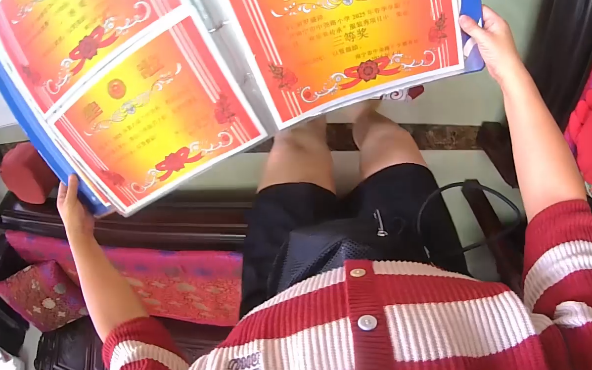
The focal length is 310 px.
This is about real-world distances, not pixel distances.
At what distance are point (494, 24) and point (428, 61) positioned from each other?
0.377 feet

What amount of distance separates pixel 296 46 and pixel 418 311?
1.105 ft

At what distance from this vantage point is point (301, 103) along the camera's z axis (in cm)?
41.9

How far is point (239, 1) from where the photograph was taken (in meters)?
0.32

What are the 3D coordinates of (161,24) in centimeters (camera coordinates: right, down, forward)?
(-16.9, -18.4, 30.2)

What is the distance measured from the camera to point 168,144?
0.42 m

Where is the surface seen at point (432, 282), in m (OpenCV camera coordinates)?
(0.109, 0.082, 0.223)

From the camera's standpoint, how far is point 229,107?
398mm

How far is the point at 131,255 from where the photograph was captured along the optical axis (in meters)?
0.86

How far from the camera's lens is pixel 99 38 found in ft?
0.96

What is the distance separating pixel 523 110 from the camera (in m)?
0.30

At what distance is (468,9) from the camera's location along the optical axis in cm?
31.7

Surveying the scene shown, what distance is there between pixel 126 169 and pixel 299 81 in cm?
30.1

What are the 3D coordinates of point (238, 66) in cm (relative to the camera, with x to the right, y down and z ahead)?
(-7.9, -15.1, 37.0)

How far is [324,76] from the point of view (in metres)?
0.40
